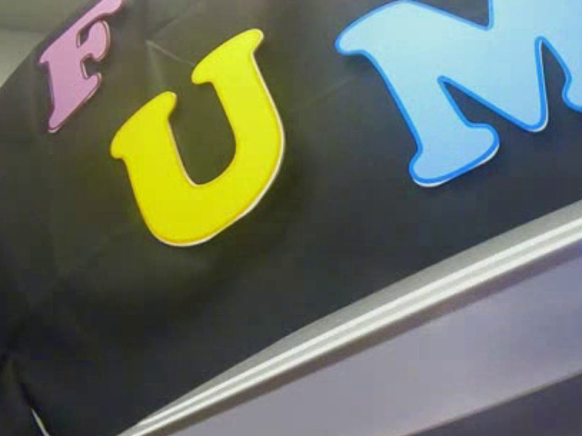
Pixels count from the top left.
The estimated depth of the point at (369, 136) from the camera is 558 millimeters.
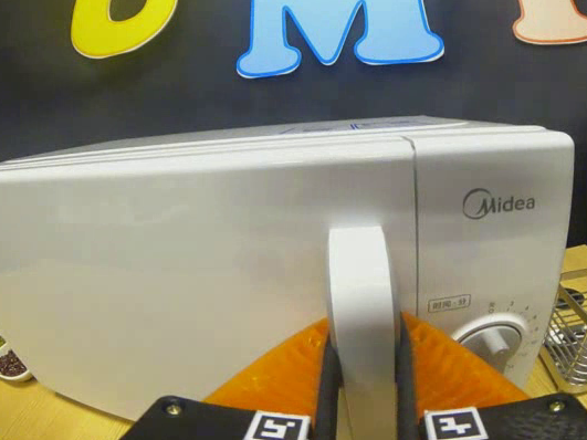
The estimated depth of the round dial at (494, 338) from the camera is 126 millimeters.
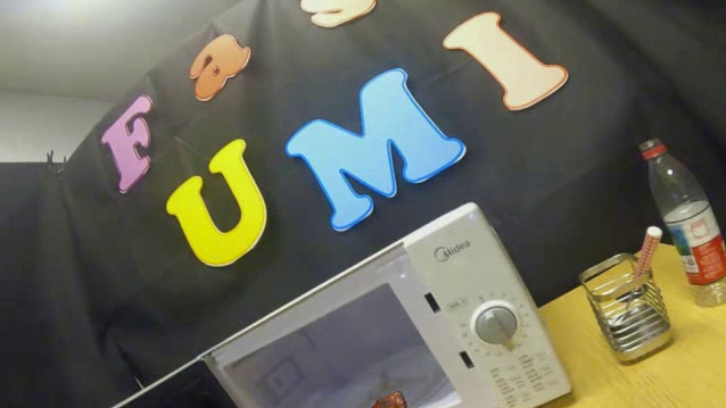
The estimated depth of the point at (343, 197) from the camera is 829 millimeters.
